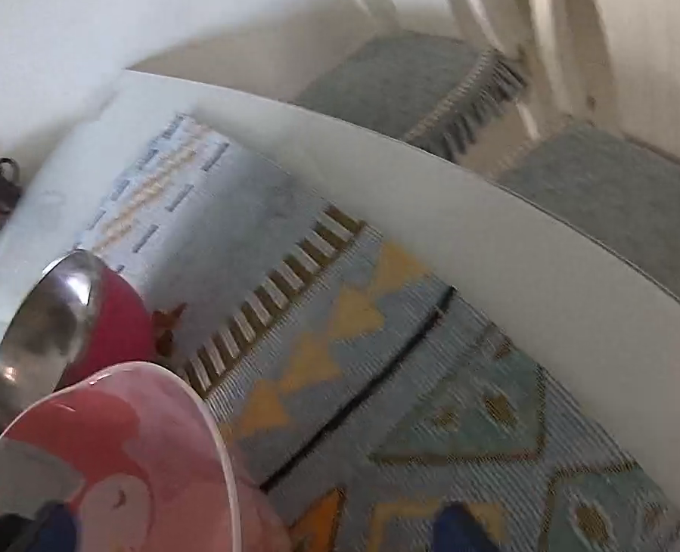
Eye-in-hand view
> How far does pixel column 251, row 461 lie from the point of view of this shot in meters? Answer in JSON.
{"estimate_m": 0.168}
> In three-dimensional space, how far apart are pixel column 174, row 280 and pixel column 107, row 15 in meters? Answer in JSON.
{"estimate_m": 0.815}
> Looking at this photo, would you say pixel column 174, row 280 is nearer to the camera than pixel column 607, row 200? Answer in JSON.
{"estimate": true}
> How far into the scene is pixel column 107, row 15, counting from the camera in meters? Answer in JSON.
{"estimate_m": 0.761}
